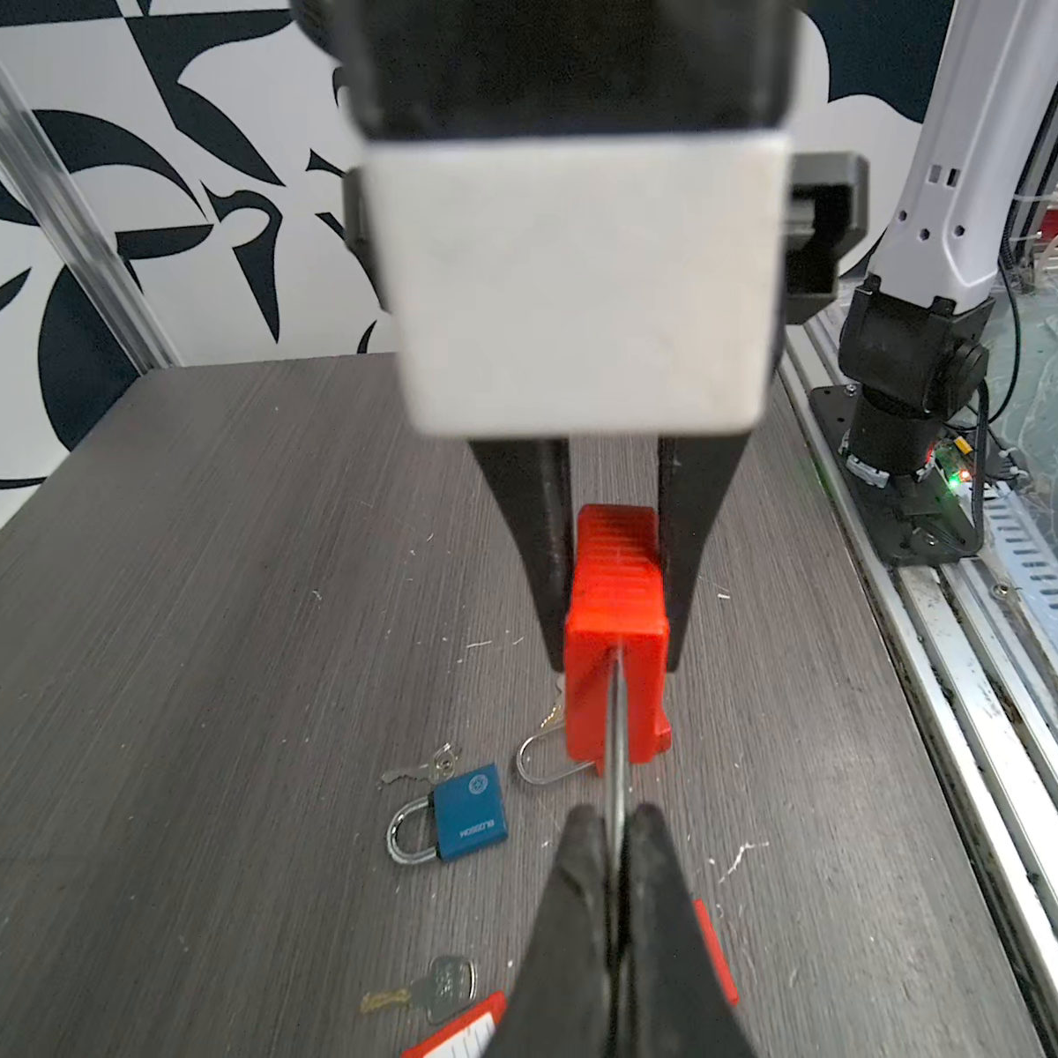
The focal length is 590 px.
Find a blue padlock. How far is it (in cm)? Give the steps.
Position in the image: (468, 799)
Edges: (386, 843), (501, 800)
Span in the image = √((501 − 386)² + (843 − 800)²) = 123 px
Actual span ≈ 6.8 cm
Depth = focal length × actual span / span in the image = 590 × 6.8 / 123 = 32.6 cm
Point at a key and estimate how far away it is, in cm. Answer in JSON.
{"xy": [444, 989], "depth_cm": 27.3}
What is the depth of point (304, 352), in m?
0.746
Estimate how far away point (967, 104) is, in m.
0.313
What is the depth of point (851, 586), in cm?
41.8
